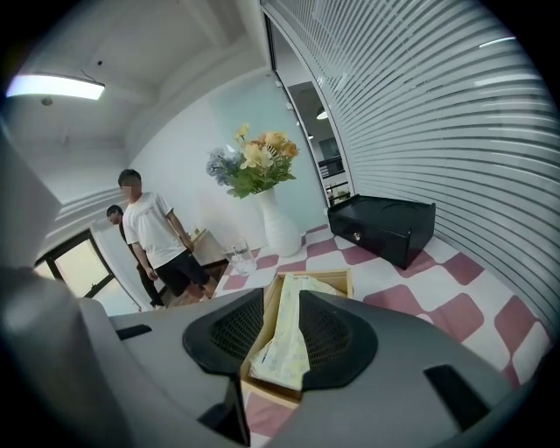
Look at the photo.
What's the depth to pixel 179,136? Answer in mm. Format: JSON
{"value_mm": 1431}
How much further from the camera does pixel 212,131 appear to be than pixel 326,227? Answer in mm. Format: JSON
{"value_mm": 949}
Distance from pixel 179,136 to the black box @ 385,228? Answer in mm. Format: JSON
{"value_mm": 2454}
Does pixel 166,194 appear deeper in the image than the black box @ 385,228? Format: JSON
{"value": true}
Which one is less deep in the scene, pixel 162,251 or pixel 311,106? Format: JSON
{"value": "pixel 162,251"}
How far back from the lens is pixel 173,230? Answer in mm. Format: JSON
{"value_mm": 1026}
